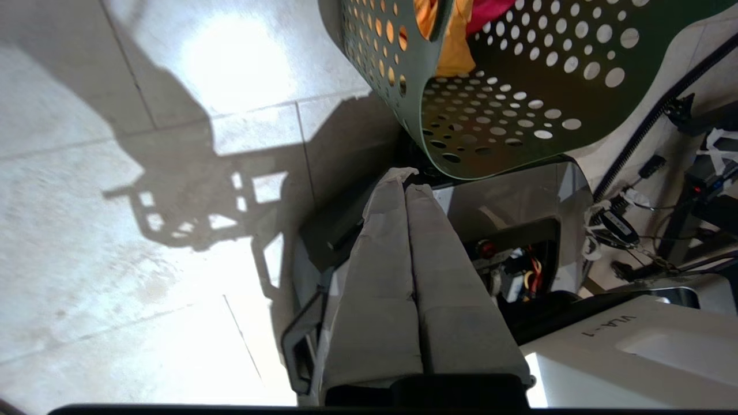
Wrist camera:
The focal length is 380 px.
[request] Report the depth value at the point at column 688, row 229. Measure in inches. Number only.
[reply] 44.5
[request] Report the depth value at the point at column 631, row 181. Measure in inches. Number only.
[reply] 42.3
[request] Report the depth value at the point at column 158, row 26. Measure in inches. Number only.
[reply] 19.7
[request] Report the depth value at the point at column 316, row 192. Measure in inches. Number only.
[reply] 28.2
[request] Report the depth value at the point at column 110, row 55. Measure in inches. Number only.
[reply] 19.5
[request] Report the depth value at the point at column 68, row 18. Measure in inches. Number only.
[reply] 18.2
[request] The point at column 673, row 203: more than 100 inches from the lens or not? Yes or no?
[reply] no
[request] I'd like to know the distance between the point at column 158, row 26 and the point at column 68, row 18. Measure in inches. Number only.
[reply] 3.8
